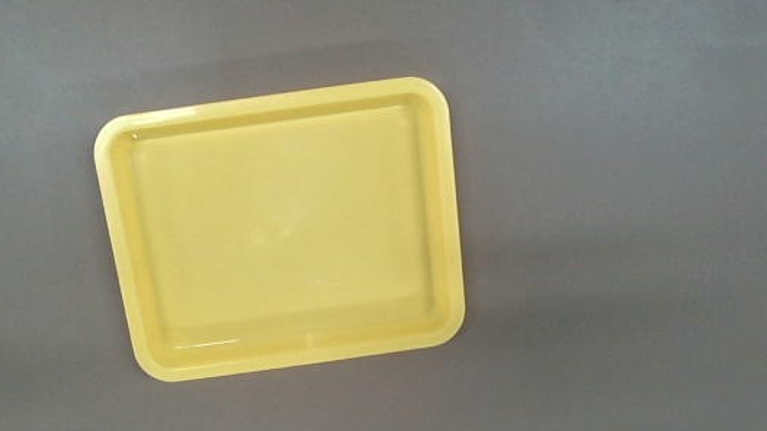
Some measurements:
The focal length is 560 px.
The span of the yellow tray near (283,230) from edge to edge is 33.3 centimeters.
